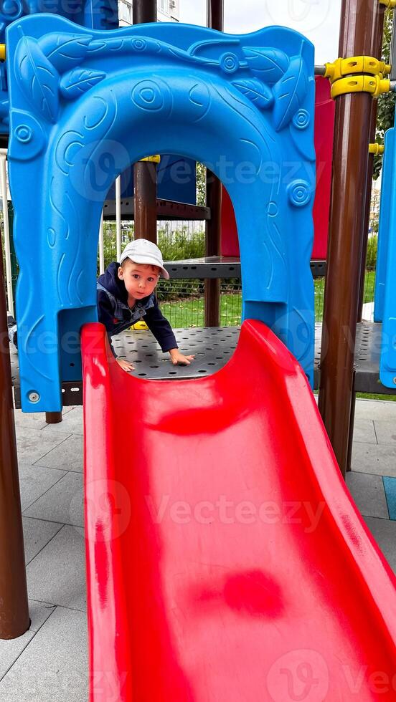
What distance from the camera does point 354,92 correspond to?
1.83 m

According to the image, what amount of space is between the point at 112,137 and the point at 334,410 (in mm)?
1288

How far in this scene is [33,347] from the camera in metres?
1.79

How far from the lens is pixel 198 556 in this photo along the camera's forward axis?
4.62ft

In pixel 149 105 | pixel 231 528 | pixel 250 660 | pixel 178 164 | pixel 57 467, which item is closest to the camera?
pixel 250 660

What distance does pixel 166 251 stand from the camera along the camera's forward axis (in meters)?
9.79

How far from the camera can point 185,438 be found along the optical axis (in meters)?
1.74

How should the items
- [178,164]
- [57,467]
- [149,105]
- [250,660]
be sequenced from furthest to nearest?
1. [178,164]
2. [57,467]
3. [149,105]
4. [250,660]

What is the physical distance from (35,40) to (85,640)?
2.03m

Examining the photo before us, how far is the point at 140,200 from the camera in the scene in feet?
10.6

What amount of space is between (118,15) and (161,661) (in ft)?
8.73

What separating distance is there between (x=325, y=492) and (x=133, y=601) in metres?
0.56

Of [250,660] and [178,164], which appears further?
[178,164]

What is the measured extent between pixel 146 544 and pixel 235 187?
50.3 inches

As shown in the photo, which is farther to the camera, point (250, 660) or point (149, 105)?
point (149, 105)

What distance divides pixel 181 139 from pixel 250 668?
5.61 ft

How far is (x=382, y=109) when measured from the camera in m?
8.49

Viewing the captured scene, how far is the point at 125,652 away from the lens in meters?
1.01

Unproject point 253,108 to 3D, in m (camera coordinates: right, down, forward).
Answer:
(0.20, -0.86, 1.84)

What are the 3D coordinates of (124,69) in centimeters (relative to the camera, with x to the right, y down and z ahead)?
(-25, -97, 179)

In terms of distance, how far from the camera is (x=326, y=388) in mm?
2014

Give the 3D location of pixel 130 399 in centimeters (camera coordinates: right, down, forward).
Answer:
(-24, 17, 187)

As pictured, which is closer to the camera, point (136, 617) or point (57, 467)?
point (136, 617)
